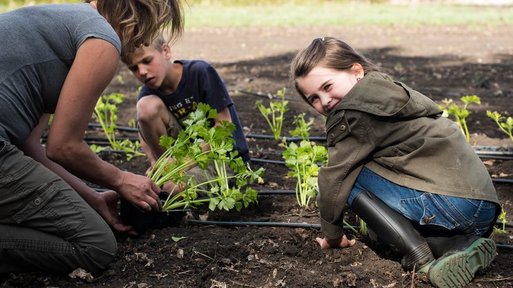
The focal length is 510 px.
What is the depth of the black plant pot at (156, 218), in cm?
255.3
